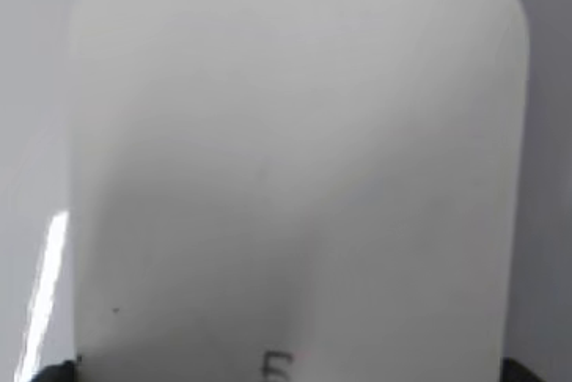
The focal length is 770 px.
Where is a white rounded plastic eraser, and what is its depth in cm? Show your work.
Pixel: (299, 101)
Edges: (76, 296), (506, 296)
Span in the image = 506 - 76 = 430 px
Actual span: about 6.0 cm
Distance = focal length * actual span / span in the image = 770 * 6.0 / 430 = 10.7 cm
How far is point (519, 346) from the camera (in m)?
0.13
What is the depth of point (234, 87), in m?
0.10
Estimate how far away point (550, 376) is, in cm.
13.1
